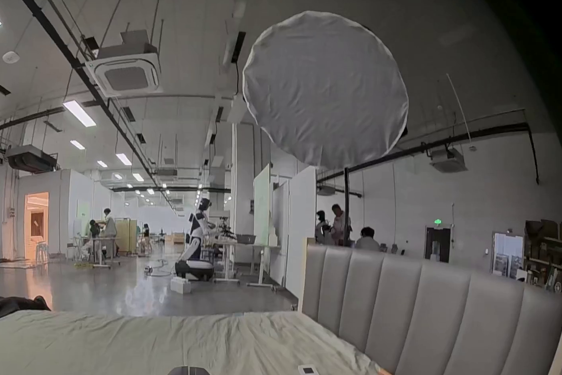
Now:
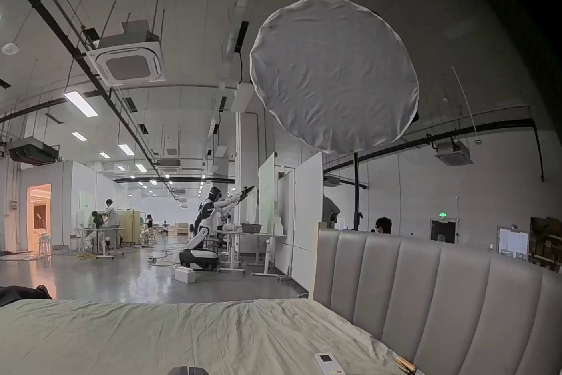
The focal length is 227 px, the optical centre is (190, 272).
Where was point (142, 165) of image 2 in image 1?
[139, 174]
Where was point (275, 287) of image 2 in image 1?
[269, 297]
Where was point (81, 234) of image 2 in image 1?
[78, 243]
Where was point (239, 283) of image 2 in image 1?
[234, 293]
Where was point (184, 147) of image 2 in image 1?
[181, 156]
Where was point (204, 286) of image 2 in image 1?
[199, 297]
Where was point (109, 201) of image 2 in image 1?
[107, 210]
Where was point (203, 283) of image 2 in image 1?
[198, 294]
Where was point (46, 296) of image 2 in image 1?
[45, 307]
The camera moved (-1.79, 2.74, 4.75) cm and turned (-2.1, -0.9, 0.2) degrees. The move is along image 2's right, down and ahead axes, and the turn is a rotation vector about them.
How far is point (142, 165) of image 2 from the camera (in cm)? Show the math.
Same point in image 1: (139, 174)
Lens distortion: too large to triangulate
Depth by eye ≈ 728.3 cm
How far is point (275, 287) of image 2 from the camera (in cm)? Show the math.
Same point in image 1: (269, 297)
Lens distortion: small
Corrected for the turn = (269, 297) rotated by (2.1, 0.9, -0.2) degrees = (273, 288)
Shift in x = 273 − 275 = -2 px, too small to triangulate
Depth by eye ≈ 312.2 cm
